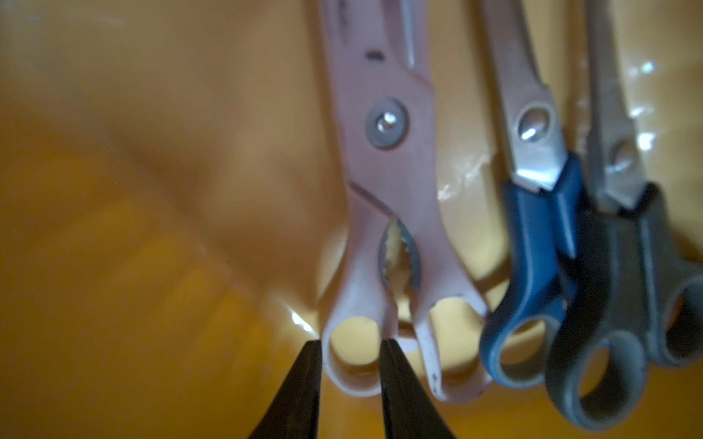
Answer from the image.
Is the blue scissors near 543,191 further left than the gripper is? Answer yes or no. No
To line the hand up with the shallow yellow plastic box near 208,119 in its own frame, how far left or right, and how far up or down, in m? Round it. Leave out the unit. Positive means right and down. (-0.04, -0.08)
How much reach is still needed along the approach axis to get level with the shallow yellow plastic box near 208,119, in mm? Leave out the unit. 17
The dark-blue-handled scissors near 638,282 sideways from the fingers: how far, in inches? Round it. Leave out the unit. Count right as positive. 3
